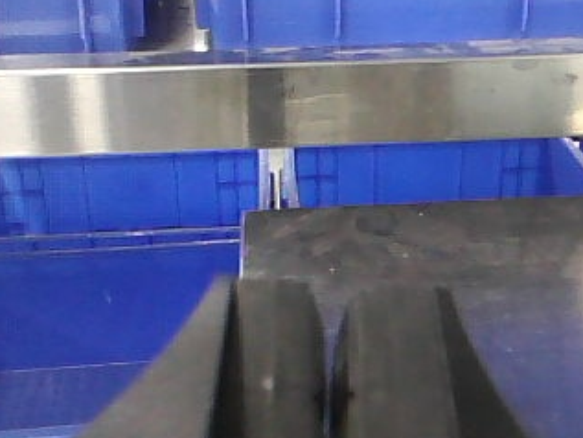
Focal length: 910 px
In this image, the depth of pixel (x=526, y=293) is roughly 53.2cm.
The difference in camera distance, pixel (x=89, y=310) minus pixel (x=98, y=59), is 63.3cm.
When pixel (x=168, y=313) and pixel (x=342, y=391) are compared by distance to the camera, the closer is pixel (x=342, y=391).
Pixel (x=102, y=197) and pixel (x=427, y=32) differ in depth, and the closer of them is pixel (x=427, y=32).
